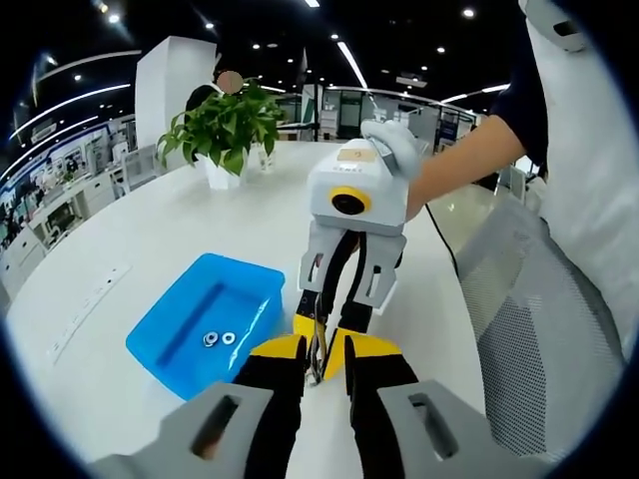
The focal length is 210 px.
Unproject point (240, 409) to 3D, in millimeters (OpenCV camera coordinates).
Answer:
(-25, 51, 44)

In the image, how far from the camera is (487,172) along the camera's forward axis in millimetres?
195

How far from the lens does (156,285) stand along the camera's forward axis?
25.0 cm

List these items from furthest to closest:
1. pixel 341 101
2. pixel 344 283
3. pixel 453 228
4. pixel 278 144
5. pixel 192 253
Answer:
pixel 341 101, pixel 453 228, pixel 278 144, pixel 192 253, pixel 344 283

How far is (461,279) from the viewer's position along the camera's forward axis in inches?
12.18

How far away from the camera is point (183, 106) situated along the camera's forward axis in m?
2.07

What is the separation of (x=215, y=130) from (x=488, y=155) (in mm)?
571

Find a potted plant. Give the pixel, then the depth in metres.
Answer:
(224,126), 0.403 metres

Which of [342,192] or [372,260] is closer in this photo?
[342,192]

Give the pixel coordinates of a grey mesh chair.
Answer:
(529, 338)

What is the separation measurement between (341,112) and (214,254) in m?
6.04

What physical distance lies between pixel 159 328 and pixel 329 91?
6236 mm

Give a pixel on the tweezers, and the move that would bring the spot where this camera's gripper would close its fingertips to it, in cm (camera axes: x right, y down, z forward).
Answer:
[316,344], offset (-0.9, 2.1, 3.1)

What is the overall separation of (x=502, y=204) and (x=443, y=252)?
152 mm

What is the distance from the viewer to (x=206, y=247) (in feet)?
1.12

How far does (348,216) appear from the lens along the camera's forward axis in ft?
0.49

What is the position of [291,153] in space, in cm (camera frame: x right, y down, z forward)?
(-18.5, -49.1, 111.0)

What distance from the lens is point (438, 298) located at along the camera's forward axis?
26.4cm

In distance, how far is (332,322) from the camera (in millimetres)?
234

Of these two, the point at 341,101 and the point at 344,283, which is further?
the point at 341,101
